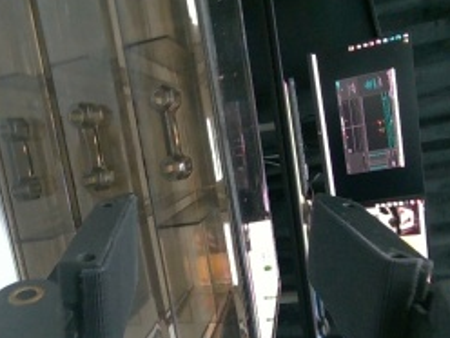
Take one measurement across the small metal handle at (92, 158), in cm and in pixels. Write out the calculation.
Real size ≈ 3.4 cm
Edges: (86, 105), (96, 190)
Size in the image = sqrt((96 - 86)^2 + (190 - 105)^2) = 86 px
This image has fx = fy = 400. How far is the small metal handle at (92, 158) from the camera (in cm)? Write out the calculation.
Depth = focal length * real size / size in the image = 400 * 3.4 / 86 = 15.8 cm
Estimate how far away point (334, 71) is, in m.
1.603
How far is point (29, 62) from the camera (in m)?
0.162
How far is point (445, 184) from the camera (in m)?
1.914
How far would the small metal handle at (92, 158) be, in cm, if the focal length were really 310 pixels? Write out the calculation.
Depth = focal length * real size / size in the image = 310 * 3.4 / 86 = 12.3 cm
